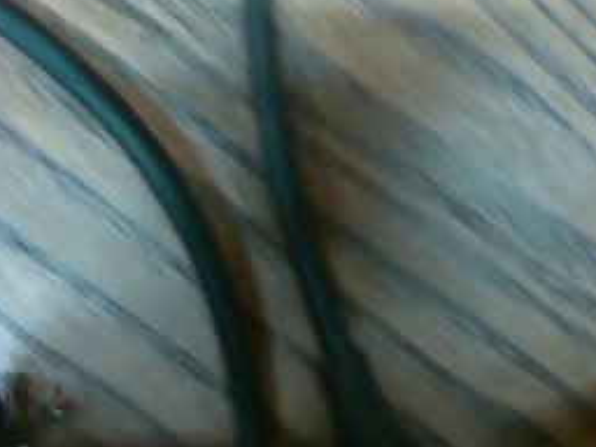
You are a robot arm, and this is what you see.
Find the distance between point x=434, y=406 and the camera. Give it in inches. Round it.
Roughly 4 inches from the viewpoint.
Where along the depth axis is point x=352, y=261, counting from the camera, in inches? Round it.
4 inches from the camera.
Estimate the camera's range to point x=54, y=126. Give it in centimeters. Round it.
10 centimeters from the camera.
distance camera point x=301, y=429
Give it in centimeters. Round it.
I'd say 11 centimeters.
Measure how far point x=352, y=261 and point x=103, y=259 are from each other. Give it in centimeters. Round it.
Estimated: 3 centimeters.
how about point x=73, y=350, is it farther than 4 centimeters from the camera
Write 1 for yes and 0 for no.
1
